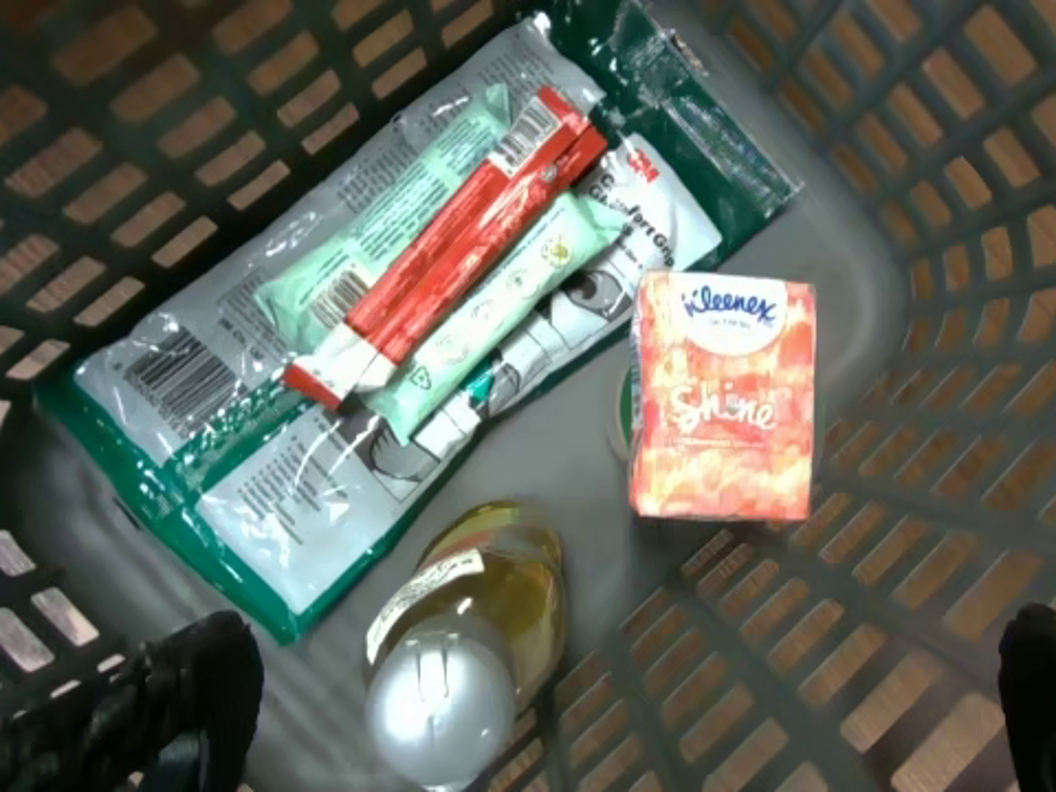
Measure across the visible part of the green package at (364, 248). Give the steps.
Physical span ≈ 12.2 cm
Edge pixels: (277, 327), (509, 118)
Apparent span = √((509 − 277)² + (327 − 118)²) = 312 px
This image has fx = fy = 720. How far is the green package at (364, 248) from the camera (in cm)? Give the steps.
Depth = focal length × physical span ÷ apparent span = 720 × 12.2 ÷ 312 = 28.2 cm
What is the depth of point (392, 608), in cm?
18.2
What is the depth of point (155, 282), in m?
0.278
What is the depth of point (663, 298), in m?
0.210
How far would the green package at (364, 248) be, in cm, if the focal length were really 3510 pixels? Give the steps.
Depth = focal length × physical span ÷ apparent span = 3510 × 12.2 ÷ 312 = 137.2 cm
